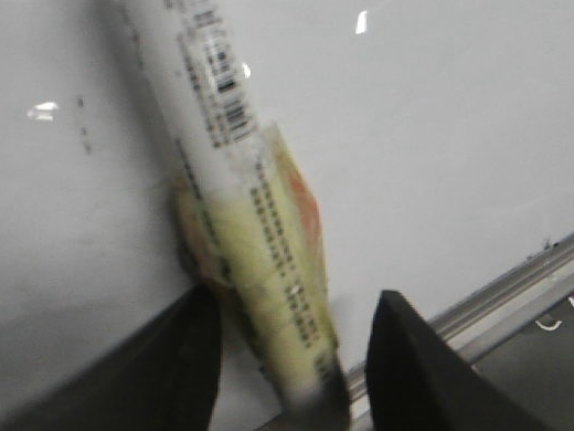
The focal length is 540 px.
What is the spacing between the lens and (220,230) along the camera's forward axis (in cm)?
9.3

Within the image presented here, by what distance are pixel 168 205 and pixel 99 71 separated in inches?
1.15

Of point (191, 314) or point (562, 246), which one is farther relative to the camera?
point (562, 246)

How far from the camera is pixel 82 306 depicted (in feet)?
0.372

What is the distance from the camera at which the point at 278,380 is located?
4.16 inches

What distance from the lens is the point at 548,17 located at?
5.91 inches

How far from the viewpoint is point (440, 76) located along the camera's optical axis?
0.459 feet

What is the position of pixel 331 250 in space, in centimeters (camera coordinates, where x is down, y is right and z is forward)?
(0.9, 1.1, 14.0)

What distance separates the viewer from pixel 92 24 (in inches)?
3.82

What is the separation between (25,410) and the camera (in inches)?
4.56

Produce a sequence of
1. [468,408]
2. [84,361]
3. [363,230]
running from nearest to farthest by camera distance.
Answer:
1. [468,408]
2. [84,361]
3. [363,230]

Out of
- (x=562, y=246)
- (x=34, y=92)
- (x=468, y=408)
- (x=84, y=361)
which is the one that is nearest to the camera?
(x=468, y=408)

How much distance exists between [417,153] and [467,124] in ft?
0.058

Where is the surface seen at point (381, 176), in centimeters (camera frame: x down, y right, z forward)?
(-1.0, 2.5, 14.1)

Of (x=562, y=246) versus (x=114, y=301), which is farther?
(x=562, y=246)

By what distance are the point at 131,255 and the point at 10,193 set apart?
26 millimetres

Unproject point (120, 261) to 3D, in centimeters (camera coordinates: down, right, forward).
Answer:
(0.9, -3.4, 11.3)

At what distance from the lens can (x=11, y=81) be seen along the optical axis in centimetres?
9.5

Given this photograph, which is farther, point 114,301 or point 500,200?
point 500,200

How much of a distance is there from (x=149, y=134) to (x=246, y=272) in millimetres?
34

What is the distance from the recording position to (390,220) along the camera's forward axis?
146 millimetres

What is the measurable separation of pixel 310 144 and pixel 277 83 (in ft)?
0.056

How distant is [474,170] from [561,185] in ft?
0.127
